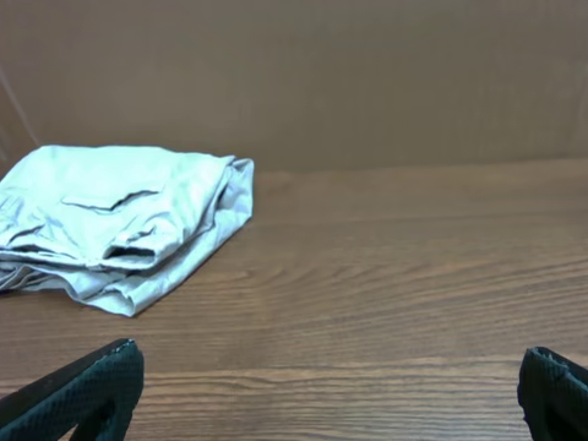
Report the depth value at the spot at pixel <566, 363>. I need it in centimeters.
7.6cm
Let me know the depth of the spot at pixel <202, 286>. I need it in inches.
15.7in
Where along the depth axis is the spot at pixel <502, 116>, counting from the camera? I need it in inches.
22.0in
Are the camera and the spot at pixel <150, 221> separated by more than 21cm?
yes
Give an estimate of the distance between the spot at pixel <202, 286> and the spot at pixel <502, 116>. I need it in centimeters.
48.0cm
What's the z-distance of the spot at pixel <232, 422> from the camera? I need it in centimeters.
26.8cm
